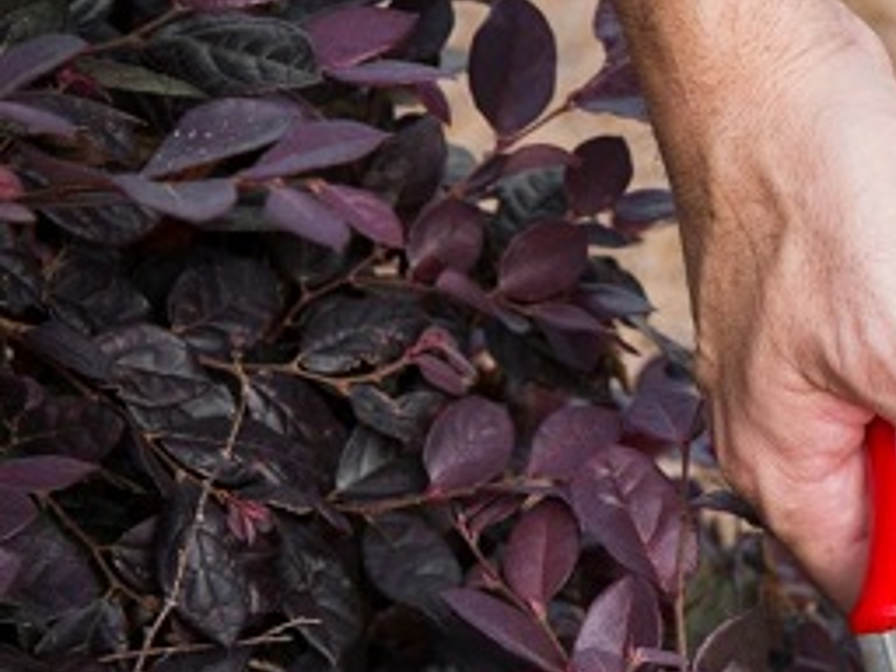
Actual length of the reddish leaf seen at (x=222, y=134), please. Reply in plain English.

End to end, the reddish leaf seen at (x=222, y=134) spans about 1.3 in.

